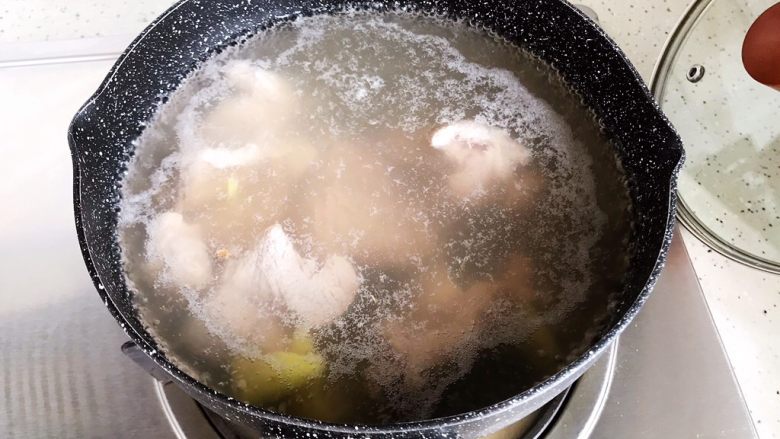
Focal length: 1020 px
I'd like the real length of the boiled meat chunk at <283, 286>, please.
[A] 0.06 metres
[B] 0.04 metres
A
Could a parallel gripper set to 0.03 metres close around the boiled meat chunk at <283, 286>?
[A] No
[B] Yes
A
